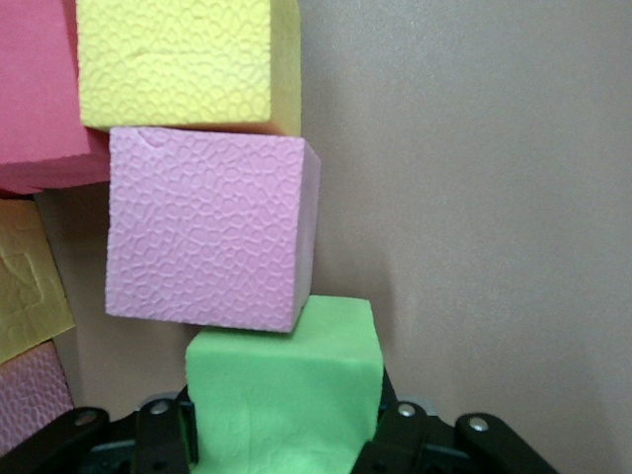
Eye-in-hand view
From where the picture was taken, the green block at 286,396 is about 114 mm away.
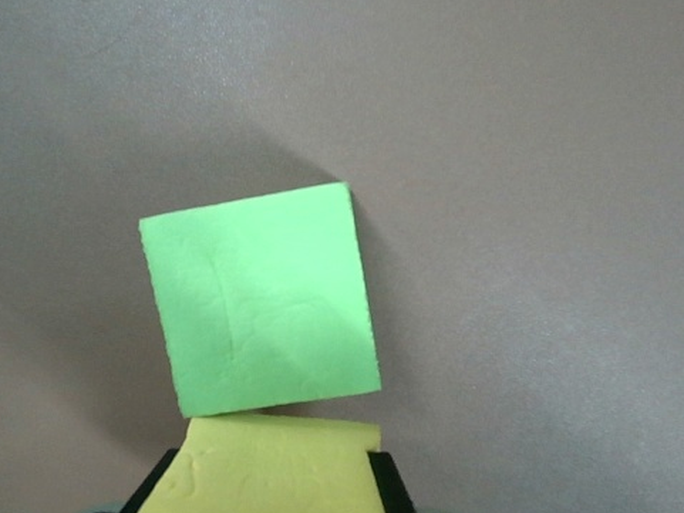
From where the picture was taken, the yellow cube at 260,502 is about 123 mm away.
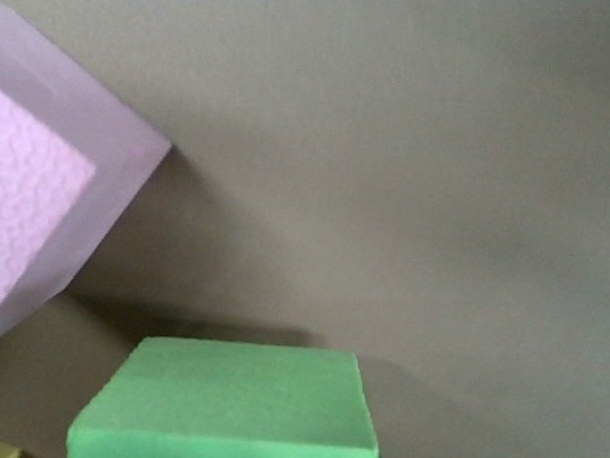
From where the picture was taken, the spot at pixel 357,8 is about 167 mm away.
